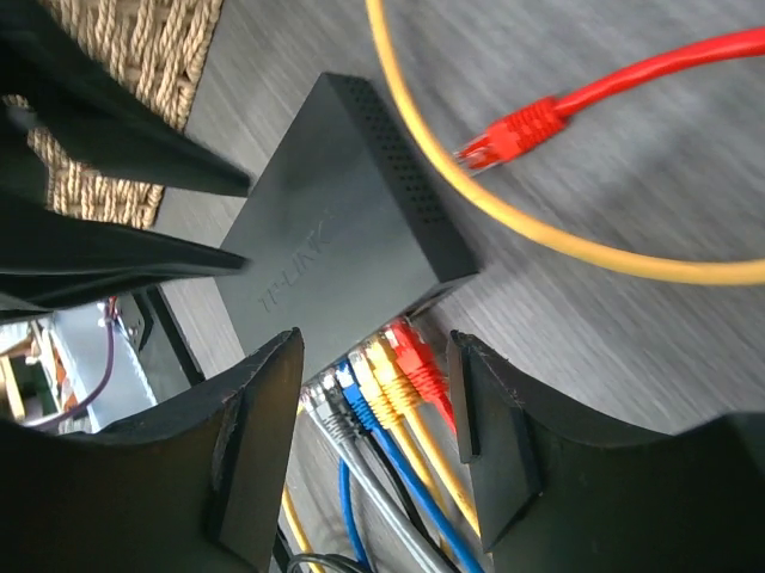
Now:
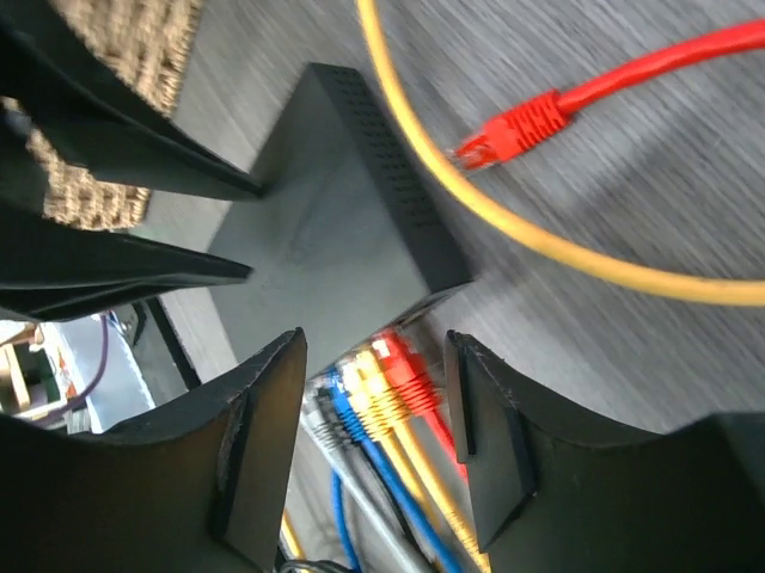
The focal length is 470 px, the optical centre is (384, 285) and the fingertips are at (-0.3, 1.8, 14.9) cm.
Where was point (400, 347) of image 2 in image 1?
[409, 337]
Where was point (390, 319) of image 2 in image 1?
[399, 310]
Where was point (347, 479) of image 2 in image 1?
[355, 469]
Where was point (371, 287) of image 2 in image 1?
[380, 281]
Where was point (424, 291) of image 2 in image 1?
[433, 282]
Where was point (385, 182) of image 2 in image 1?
[395, 182]
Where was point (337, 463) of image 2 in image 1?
[346, 454]
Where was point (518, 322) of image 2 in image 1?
[518, 311]
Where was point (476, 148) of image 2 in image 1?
[479, 150]
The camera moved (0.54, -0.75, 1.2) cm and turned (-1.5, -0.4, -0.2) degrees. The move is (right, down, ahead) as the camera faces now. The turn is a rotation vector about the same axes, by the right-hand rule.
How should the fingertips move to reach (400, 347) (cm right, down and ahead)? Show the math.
In image 1: (409, 337)
Lens distortion: small
With the camera's turn undone = (409, 337) rotated by (1.5, 0.4, 0.2) degrees = (412, 325)
Shift in y = 325 - 347 = -22 px
Pixels from centre = 325 - 285 = 40 px
Depth = (focal length * move down - pixels from centre * move ahead) / shift = (470 * (-0.75) - 40 * 1.2) / (-22) = (-352.5 - 48) / (-22) = -400.5 / (-22) = 18.2 cm
Right of the camera = (x - centre x) * depth / focal length = (400 - 384) * 18.2 / 470 = 0.6 cm
Down from the camera = (y - centre y) * depth / focal length = (347 - 285) * 18.2 / 470 = 2.4 cm
Offset = (right, down, depth) - fingertips = (0.6, 2.4, 18.2) - (-0.3, 1.8, 14.9) = (0.9, 0.6, 3.3) cm
If I closed now, would that point be between the fingertips? no
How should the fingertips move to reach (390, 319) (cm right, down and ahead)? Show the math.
In image 1: (399, 310)
Lens distortion: small
With the camera's turn undone = (399, 310) rotated by (1.5, 0.4, 0.2) degrees = (402, 298)
Shift in y = 298 - 319 = -21 px
Pixels from centre = 298 - 285 = 13 px
Depth = (focal length * move down - pixels from centre * move ahead) / shift = (470 * (-0.75) - 13 * 1.2) / (-21) = (-352.5 - 15.6) / (-21) = -368.1 / (-21) = 17.5 cm
Right of the camera = (x - centre x) * depth / focal length = (390 - 384) * 17.5 / 470 = 0.2 cm
Down from the camera = (y - centre y) * depth / focal length = (319 - 285) * 17.5 / 470 = 1.3 cm
Offset = (right, down, depth) - fingertips = (0.2, 1.3, 17.5) - (-0.3, 1.8, 14.9) = (0.5, -0.5, 2.6) cm
If I closed now, would that point be between the fingertips? no
